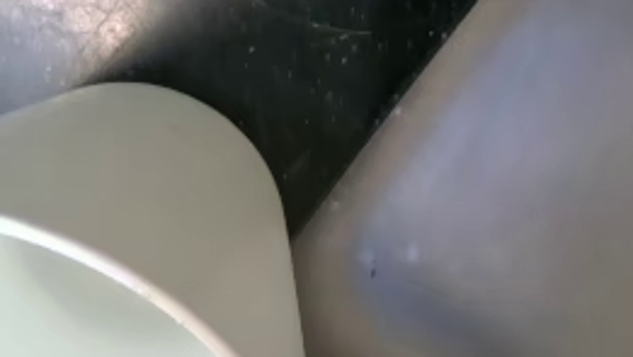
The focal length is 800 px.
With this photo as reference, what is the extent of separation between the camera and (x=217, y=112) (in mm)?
152

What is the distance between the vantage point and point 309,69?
0.15 m

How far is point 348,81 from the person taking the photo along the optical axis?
5.78 inches

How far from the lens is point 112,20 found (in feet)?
0.49

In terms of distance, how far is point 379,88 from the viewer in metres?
0.15

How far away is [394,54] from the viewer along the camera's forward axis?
0.473 feet

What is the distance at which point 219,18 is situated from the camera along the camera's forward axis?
14.6cm

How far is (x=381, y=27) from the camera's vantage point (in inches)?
5.61

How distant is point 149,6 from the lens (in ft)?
0.48
